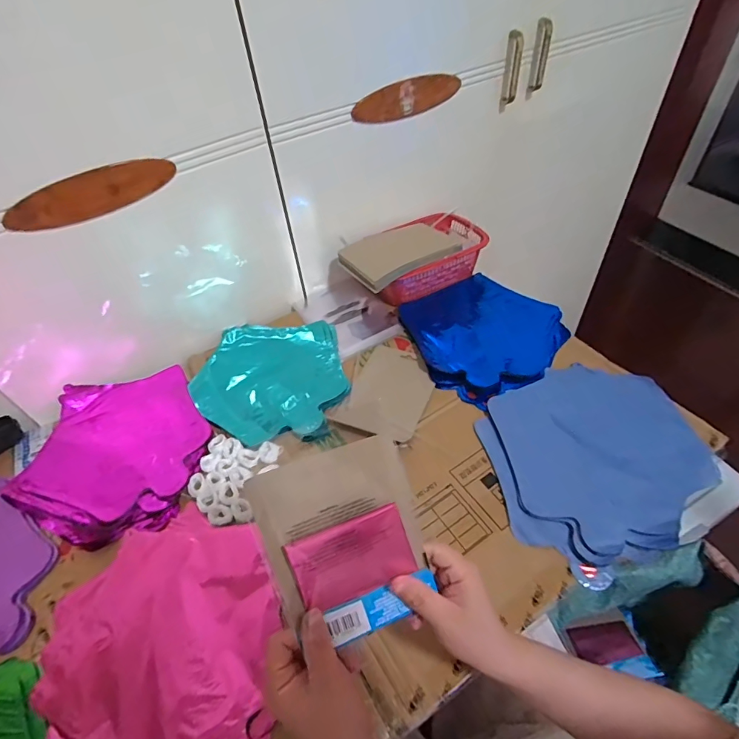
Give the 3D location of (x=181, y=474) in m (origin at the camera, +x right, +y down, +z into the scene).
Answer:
(-0.240, 0.134, 0.562)

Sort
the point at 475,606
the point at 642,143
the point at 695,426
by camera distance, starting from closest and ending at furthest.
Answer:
1. the point at 475,606
2. the point at 695,426
3. the point at 642,143

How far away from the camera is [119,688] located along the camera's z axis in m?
0.417

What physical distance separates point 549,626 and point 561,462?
21.6 centimetres

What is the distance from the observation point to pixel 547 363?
67.2 cm

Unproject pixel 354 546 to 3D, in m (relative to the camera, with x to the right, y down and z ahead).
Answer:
(-0.012, 0.134, 0.334)

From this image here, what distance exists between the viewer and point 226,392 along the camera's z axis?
65.5 centimetres

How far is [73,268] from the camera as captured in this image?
21.93 inches

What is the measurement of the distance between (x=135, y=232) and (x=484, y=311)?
21.74 inches

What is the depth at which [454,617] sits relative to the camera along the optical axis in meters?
0.340

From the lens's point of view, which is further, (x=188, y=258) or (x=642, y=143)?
(x=642, y=143)

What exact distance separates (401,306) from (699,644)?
2.343ft

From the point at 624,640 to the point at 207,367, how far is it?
84.4 centimetres

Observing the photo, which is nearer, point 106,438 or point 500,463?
point 500,463

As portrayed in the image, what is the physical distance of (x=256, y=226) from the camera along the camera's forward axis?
69.0cm

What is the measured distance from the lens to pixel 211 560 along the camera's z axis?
488 millimetres

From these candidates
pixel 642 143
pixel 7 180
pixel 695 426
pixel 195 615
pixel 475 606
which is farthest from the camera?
pixel 642 143

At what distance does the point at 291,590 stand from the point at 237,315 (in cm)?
52.5

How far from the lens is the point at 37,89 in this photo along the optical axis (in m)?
0.563

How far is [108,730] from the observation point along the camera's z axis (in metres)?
0.397

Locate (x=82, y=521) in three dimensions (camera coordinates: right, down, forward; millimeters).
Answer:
(-346, 184, 533)

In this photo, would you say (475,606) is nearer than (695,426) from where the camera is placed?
Yes

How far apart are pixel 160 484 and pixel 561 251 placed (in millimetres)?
1255
